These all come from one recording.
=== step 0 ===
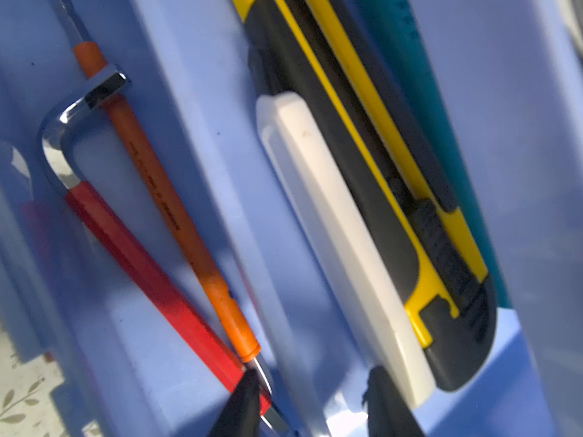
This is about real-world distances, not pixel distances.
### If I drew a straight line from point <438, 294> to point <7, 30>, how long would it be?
~201 mm.

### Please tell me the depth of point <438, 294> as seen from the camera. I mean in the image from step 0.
~101 mm.

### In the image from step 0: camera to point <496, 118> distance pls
~59 mm.

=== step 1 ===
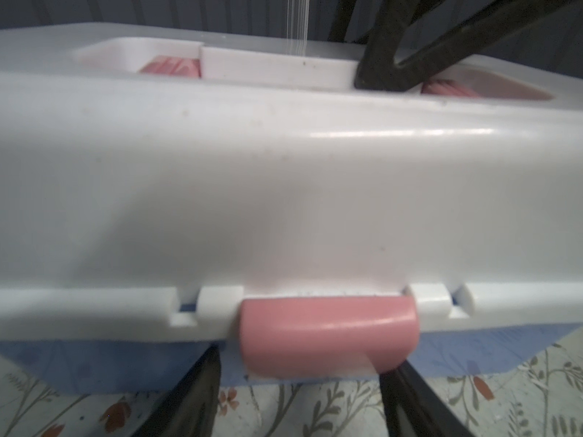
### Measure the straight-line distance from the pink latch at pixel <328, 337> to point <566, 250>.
~72 mm.

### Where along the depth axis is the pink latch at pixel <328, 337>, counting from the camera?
~64 mm.

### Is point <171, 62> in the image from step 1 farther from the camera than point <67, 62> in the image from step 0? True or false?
False.

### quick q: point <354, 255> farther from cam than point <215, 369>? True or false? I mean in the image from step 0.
False.

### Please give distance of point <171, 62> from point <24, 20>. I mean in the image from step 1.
~361 mm.

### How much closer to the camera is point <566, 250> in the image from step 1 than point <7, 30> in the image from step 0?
83 mm.

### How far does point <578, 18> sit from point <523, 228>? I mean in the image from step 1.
~544 mm.

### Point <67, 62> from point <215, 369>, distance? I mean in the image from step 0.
~150 mm.

